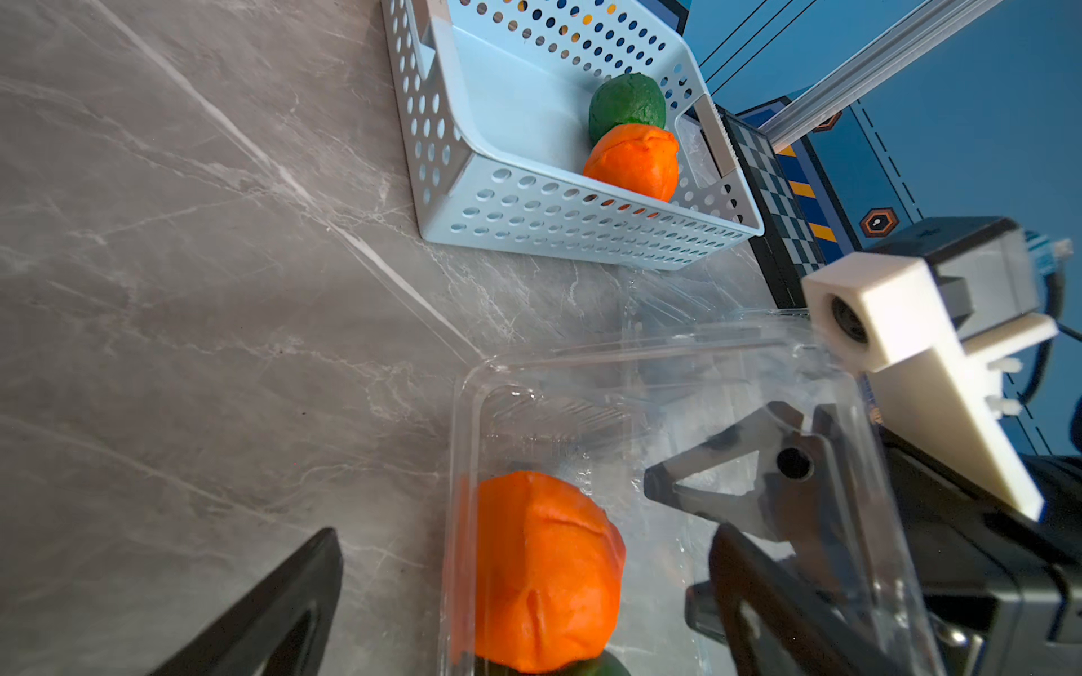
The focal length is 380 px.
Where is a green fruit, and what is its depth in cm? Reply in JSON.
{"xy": [629, 99], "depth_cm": 32.5}
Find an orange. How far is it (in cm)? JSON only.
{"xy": [550, 545], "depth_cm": 14.2}
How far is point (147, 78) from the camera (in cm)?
16.5
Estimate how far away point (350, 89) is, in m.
0.224
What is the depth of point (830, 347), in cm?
15.0
